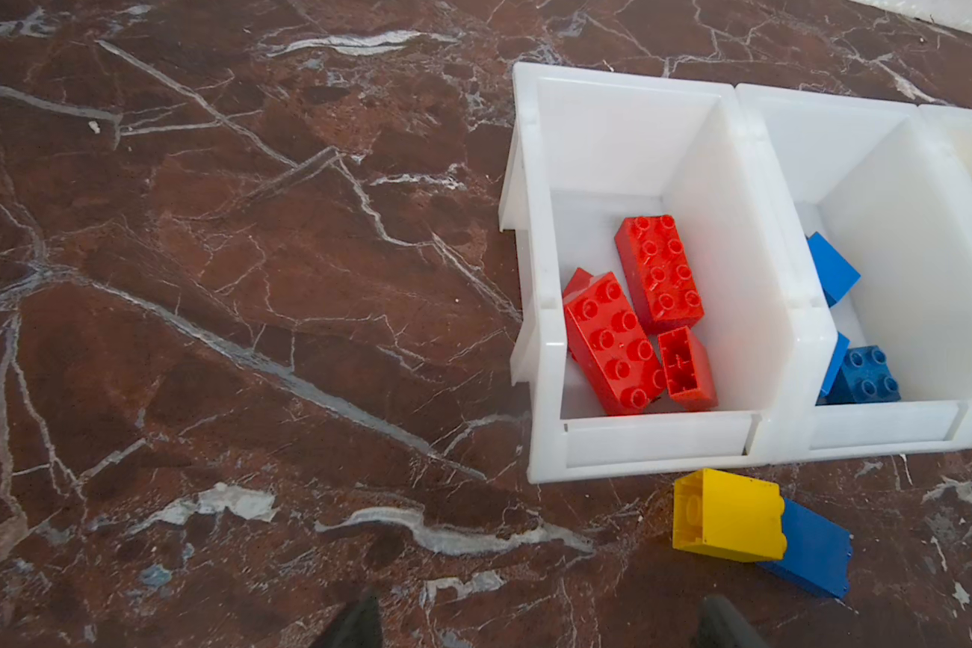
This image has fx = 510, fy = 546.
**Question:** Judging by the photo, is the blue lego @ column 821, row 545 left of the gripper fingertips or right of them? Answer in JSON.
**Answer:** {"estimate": "right"}

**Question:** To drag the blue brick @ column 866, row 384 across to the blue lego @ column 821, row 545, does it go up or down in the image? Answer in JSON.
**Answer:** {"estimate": "down"}

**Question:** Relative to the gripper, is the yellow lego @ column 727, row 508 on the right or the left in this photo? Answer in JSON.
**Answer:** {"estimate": "right"}

